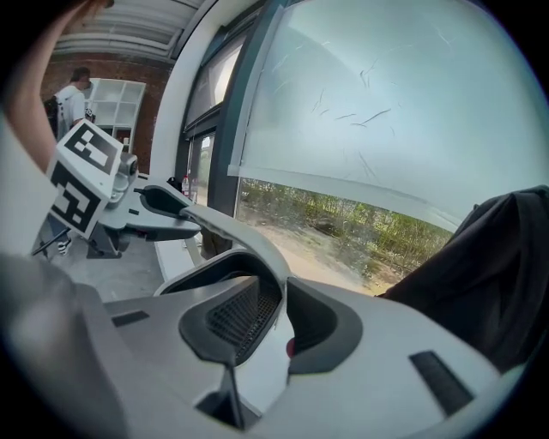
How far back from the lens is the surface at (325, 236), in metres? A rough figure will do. 0.38 metres
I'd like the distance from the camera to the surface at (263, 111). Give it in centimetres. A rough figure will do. 45 centimetres
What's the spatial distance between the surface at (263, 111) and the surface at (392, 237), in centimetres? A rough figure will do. 63 centimetres
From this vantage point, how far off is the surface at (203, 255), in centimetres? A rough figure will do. 51 centimetres
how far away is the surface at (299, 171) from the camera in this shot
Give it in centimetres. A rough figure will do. 39 centimetres
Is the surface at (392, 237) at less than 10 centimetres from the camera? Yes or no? No
